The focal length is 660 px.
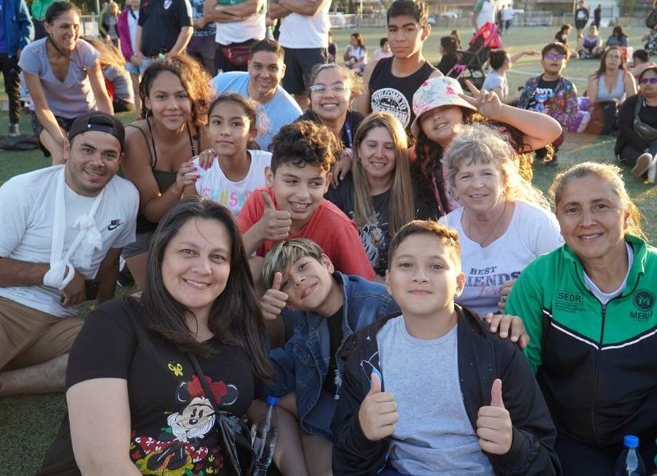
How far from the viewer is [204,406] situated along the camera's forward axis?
7.61 ft

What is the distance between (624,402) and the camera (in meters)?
2.47

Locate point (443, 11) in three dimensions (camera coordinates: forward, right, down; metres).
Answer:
(64.44, 11.24, -22.01)

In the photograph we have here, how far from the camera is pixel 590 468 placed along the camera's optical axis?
8.21ft

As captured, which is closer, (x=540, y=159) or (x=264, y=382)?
(x=264, y=382)

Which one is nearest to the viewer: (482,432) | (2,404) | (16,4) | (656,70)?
(482,432)

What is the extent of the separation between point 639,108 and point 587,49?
50.6 ft

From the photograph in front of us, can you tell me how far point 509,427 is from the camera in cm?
205

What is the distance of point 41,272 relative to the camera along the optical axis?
351 cm

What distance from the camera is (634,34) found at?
35.1 m

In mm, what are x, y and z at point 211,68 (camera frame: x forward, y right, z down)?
(8055, -1425, -2061)

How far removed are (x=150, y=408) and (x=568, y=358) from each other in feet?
5.10

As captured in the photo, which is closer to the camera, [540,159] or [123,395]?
[123,395]

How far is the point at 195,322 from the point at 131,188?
1.69 metres

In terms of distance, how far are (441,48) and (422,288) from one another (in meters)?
14.1

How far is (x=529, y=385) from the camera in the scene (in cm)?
225

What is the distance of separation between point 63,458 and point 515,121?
3125 mm

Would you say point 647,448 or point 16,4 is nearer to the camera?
point 647,448

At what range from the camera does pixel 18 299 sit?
352 cm

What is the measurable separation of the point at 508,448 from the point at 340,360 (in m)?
0.87

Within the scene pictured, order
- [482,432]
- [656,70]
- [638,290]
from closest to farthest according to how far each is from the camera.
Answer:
[482,432]
[638,290]
[656,70]

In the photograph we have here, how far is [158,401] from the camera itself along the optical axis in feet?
7.32

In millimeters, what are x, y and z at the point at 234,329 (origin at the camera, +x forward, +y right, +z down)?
(2555, -363, 352)
